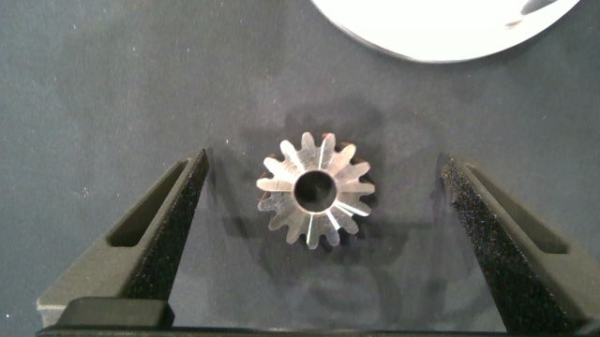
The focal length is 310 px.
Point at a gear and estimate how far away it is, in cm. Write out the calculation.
Position in the image: (315, 188)
Endpoints: (263, 190), (374, 190)
Size in pixels = 374 - 263 = 111 px
True size ~ 4.1 cm
Distance from the camera = focal length * true size / size in pixels = 310 * 4.1 / 111 = 11.5 cm
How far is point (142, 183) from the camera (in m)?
0.132
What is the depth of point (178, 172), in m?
0.110
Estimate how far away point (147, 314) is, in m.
0.062
